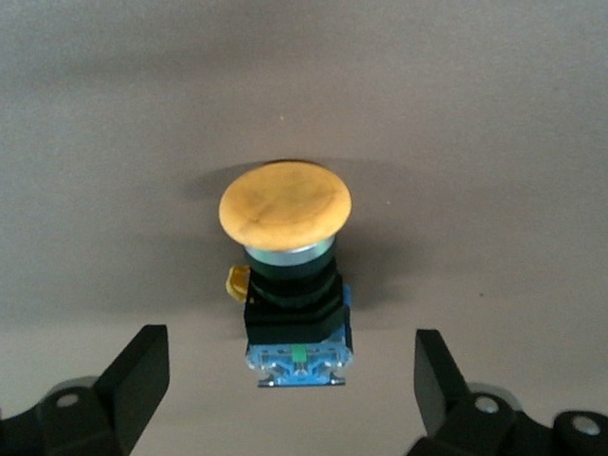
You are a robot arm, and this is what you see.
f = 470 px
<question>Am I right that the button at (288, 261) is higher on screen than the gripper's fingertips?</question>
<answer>yes</answer>
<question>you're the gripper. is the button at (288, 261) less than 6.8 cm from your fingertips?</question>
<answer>yes</answer>
